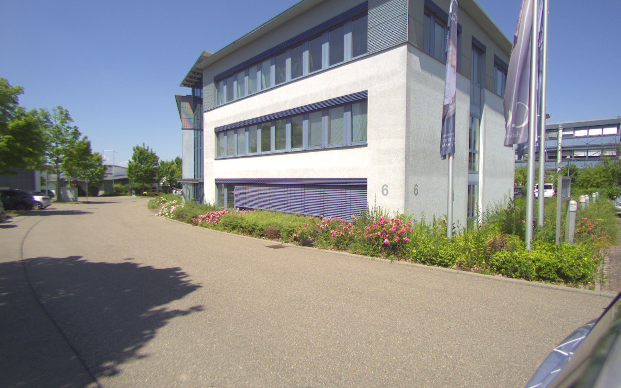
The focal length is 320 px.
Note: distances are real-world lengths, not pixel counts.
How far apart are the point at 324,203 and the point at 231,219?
13.5 feet

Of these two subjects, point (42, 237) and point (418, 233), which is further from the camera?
point (42, 237)

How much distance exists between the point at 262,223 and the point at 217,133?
40.2ft

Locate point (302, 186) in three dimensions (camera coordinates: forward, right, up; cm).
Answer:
(1503, -19, 19)

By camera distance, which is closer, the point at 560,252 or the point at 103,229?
the point at 560,252

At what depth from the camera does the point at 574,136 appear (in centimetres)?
4542

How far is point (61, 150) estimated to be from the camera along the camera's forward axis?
34.7 m

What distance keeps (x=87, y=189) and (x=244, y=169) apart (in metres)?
50.1

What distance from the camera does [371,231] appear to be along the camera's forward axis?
25.5ft

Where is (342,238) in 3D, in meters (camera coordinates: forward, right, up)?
(8.30, 0.92, -1.20)

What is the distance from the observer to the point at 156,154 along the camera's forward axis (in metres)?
62.1

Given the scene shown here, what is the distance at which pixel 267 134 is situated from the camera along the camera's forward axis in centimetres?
1943

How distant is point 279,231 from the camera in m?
10.2

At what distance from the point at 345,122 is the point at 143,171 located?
56.2 m

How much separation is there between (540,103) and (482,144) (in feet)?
31.9

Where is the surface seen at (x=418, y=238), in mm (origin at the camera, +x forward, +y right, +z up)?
(7262, 2533, -1055)

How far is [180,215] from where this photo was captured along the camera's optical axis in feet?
54.7

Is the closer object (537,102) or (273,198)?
(537,102)

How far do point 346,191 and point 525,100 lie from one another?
7447 millimetres

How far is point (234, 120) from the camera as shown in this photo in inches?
756

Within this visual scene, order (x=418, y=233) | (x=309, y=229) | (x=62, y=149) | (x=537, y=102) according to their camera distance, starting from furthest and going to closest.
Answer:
(x=62, y=149)
(x=309, y=229)
(x=418, y=233)
(x=537, y=102)

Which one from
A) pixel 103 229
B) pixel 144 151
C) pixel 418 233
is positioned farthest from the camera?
pixel 144 151

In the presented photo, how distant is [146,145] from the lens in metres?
62.3
